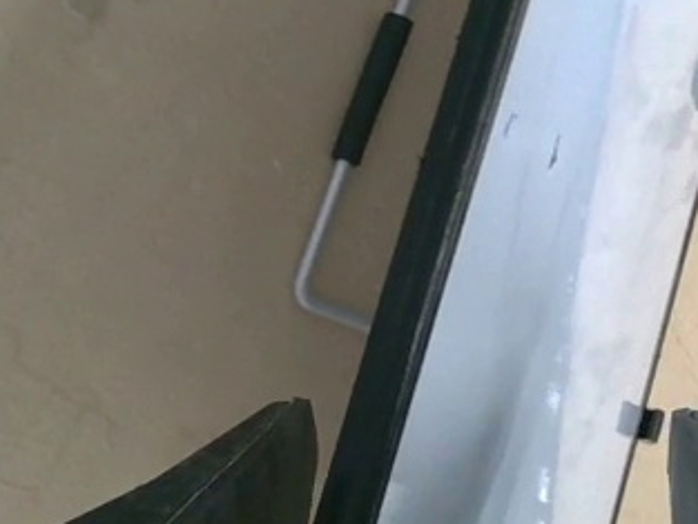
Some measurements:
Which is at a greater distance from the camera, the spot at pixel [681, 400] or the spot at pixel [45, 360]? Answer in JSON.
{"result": "spot at pixel [681, 400]"}
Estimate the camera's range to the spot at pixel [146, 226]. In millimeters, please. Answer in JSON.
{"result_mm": 294}
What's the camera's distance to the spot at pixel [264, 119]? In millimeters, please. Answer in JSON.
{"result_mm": 309}
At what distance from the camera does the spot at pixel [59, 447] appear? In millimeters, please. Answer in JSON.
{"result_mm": 287}
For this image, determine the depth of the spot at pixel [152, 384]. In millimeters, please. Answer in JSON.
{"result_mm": 299}
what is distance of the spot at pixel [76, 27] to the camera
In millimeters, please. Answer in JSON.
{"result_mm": 280}
